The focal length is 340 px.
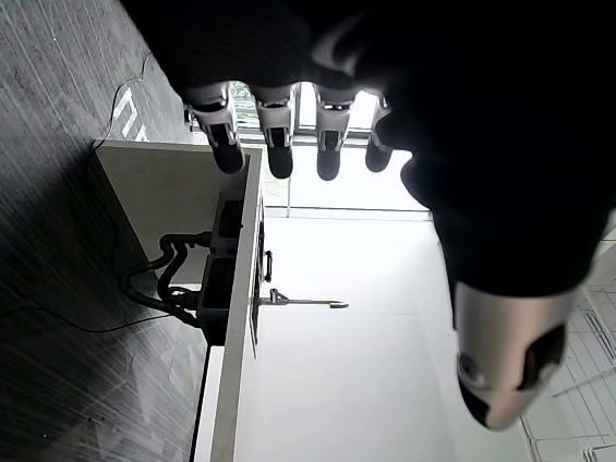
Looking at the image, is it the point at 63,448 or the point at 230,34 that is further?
the point at 63,448

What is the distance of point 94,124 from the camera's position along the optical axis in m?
1.419

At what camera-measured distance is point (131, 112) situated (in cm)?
171.3

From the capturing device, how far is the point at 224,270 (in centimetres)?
114.9

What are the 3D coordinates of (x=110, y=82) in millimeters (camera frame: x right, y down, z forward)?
(-833, -630, 1531)

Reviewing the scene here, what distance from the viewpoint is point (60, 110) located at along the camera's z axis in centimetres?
121.9

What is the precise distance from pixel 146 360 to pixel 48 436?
73.9cm

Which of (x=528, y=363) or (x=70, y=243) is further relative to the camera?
(x=70, y=243)

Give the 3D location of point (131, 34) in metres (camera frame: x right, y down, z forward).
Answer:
(-0.832, -0.930, 1.710)

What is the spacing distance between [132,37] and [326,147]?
198.7cm

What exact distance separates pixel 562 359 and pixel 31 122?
1.386 metres

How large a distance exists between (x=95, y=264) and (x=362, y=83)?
1618 millimetres

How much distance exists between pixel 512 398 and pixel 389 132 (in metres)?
0.062

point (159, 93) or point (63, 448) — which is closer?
point (63, 448)

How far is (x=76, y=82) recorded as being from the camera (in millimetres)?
1308

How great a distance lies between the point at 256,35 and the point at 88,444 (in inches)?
70.07

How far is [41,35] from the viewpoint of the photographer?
1.122 m

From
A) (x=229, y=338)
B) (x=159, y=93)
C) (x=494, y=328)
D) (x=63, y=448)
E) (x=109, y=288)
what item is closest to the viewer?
(x=494, y=328)

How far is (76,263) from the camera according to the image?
51.36 inches

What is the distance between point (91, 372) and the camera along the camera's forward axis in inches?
54.48

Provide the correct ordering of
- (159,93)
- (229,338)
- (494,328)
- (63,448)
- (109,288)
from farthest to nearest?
(159,93) → (109,288) → (63,448) → (229,338) → (494,328)

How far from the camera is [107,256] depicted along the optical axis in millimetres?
1511

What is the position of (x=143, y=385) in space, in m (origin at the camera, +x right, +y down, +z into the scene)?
(-0.870, 0.820, 1.846)
